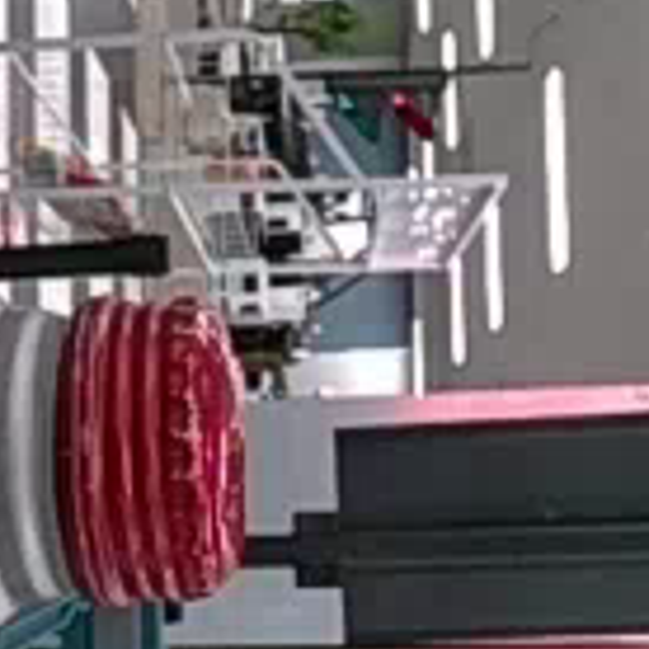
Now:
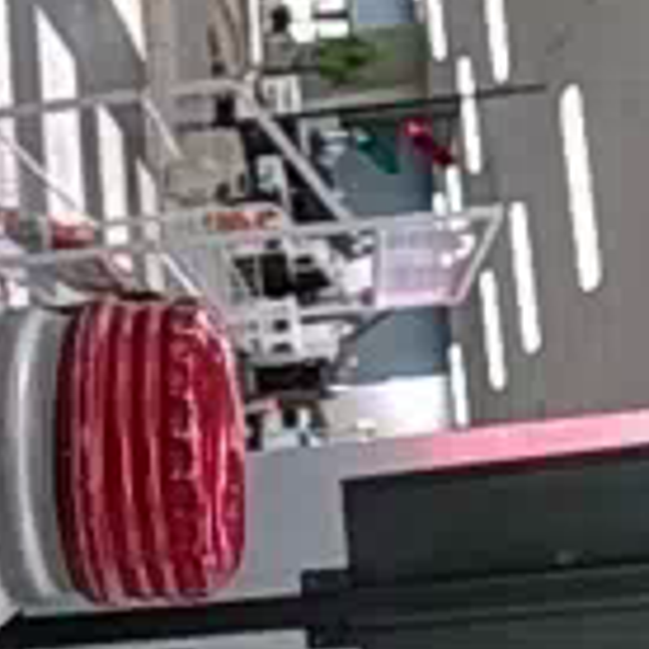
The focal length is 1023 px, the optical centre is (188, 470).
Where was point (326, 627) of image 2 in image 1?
[315, 567]
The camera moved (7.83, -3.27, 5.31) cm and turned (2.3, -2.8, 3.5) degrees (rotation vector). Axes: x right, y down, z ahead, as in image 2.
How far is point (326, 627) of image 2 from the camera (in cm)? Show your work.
In image 1: (315, 567)
Lens distortion: small
Without the rotation = (315, 567) rotated by (-2.3, 2.8, -3.5) degrees = (374, 600)
Disparity in x = 374 - 326 = 48 px
Pixels from centre = 374 - 188 = 186 px
Depth = (focal length · move right - pixels from centre · move ahead) / disparity = (1023 · 7.83 - 186 · 5.31) / 48 = (8010.09 - 987.66) / 48 = 7022.43 / 48 = 146.3 cm
